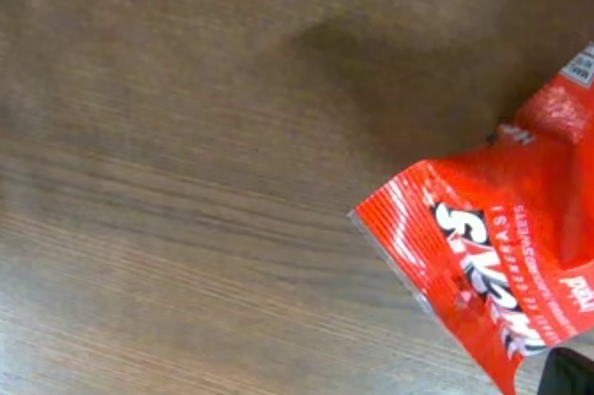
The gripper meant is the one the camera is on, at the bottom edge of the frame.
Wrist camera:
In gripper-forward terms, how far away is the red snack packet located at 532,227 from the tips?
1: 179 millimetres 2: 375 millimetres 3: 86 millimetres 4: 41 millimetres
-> 3: 86 millimetres
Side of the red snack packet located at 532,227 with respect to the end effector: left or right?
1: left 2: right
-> 2: right
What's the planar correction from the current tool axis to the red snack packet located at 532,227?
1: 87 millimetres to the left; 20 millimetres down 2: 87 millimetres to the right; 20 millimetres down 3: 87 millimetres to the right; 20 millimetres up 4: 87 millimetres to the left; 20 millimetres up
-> 2: 87 millimetres to the right; 20 millimetres down
